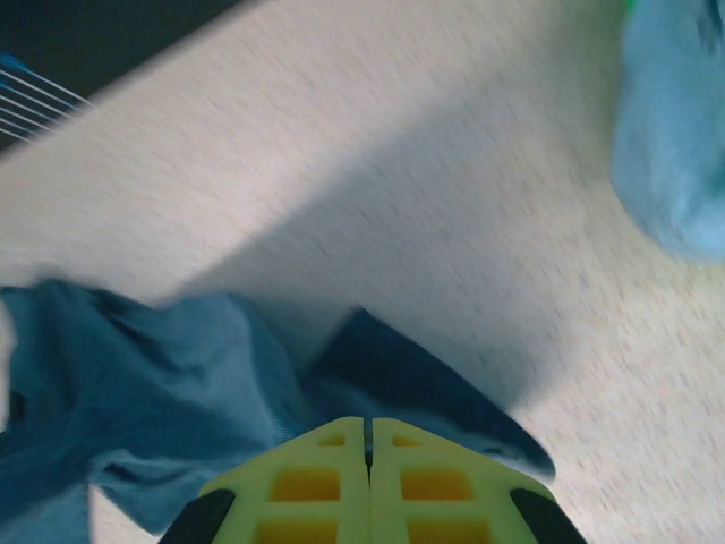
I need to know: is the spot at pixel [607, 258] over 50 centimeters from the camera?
No
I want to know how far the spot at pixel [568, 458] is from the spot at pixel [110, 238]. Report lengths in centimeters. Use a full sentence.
Taking depth into account, the spot at pixel [568, 458] and the spot at pixel [110, 238] are 48 centimeters apart.
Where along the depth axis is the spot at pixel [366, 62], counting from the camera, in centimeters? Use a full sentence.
The spot at pixel [366, 62] has a depth from the camera of 38 centimeters.
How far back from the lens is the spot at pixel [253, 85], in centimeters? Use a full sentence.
The range from the camera to the spot at pixel [253, 85] is 42 centimeters.
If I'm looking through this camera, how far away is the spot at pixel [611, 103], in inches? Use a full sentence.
Relative to the camera, the spot at pixel [611, 103] sits at a depth of 12 inches.
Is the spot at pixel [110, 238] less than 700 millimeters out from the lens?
Yes
